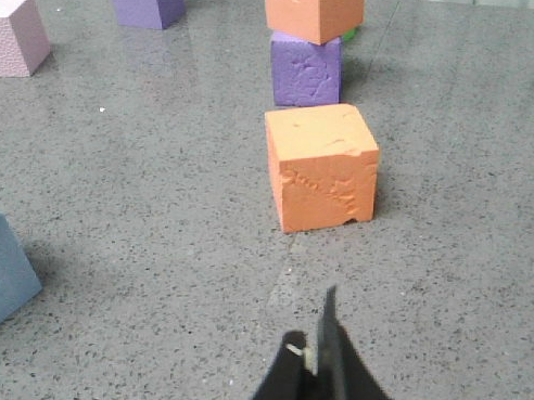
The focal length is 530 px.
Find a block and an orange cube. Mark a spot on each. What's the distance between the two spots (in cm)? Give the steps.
Block: at (322, 146), depth ≈ 32.9 cm
Orange cube: at (315, 9), depth ≈ 42.0 cm
Gap in the image plane ≈ 12.0 cm
Depth gap = 42.0 - 32.9 = 9.1 cm
Distance = sqrt(gap in the image plane^2 + depth gap^2) = sqrt(12.0^2 + 9.1^2) = 15.1 cm
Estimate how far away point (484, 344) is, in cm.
29.0
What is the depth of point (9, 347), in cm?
29.4
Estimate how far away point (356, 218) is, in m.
0.361
